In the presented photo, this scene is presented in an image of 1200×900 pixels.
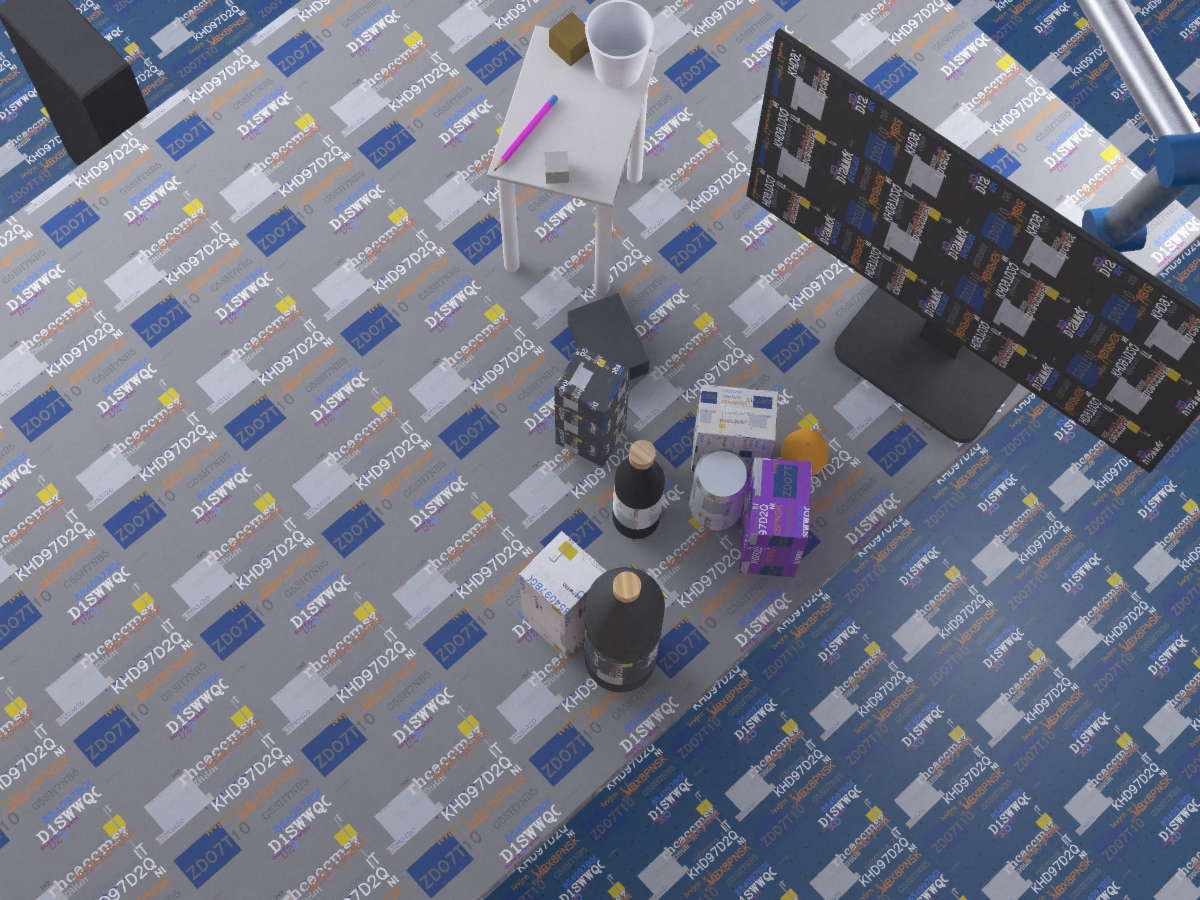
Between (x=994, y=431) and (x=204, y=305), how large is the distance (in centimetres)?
155.1

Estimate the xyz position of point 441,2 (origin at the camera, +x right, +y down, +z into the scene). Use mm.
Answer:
(-221, -623, 2648)

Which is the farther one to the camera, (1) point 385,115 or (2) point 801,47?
(1) point 385,115

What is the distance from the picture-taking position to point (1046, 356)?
89.38 inches

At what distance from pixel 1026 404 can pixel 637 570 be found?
1528mm

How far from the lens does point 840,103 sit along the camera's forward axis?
212.8 cm

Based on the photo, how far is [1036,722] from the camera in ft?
10.61

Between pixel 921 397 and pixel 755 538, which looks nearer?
pixel 755 538

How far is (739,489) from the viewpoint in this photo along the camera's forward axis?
2.27 m

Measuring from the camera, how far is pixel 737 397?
227.3 cm

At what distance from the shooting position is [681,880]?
313.3 cm

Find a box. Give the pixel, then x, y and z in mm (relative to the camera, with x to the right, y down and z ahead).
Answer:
[735, 423], at (161, -32, 2261)

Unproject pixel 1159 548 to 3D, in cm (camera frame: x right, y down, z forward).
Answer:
(98.4, 17.3, 334.5)

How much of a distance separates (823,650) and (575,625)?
1.13 metres

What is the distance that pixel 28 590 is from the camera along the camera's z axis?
2.34m

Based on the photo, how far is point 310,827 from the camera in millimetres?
2246

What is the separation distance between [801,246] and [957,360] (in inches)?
10.11
